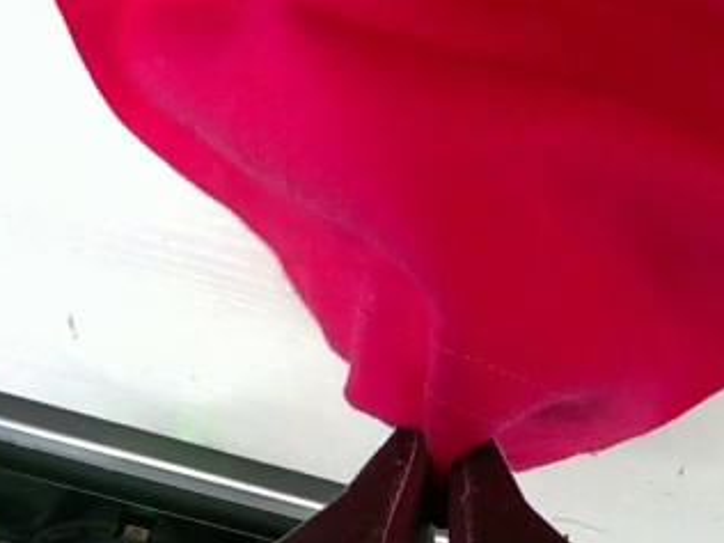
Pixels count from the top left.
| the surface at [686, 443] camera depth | 22 cm |
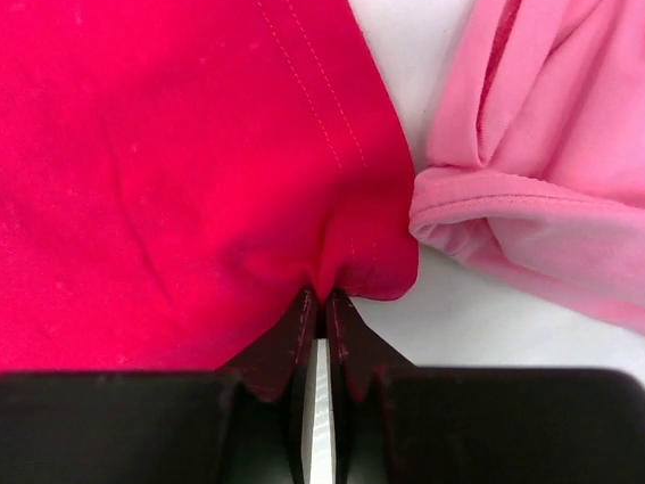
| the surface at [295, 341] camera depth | 10 cm |
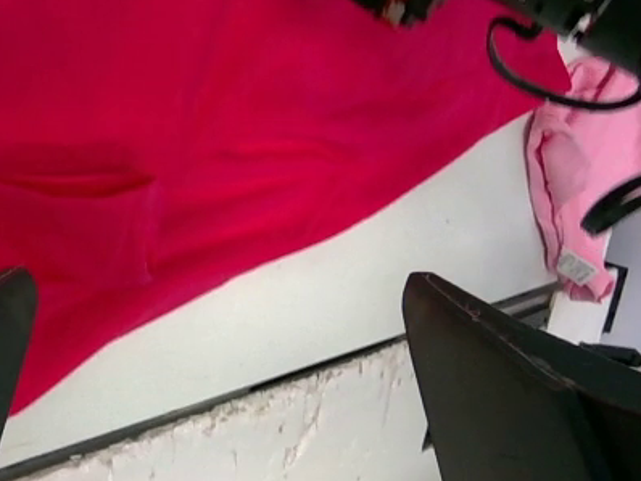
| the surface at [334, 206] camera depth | 41 cm |
